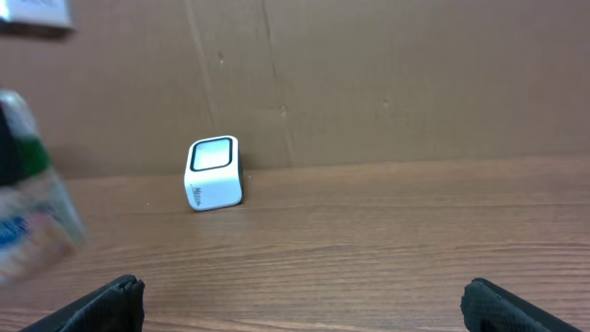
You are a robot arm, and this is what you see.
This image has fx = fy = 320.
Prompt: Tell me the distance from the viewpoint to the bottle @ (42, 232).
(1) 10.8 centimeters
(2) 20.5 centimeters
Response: 2

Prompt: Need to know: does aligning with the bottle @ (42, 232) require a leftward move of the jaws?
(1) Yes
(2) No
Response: 1

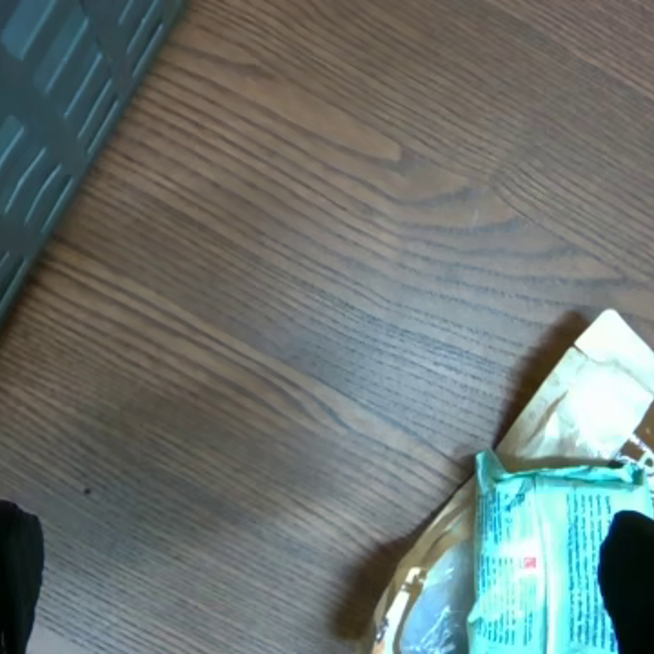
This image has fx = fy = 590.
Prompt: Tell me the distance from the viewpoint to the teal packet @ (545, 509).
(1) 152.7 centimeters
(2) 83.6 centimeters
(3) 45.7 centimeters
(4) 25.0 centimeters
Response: 4

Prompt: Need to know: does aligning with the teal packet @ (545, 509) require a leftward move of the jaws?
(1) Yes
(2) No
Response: 2

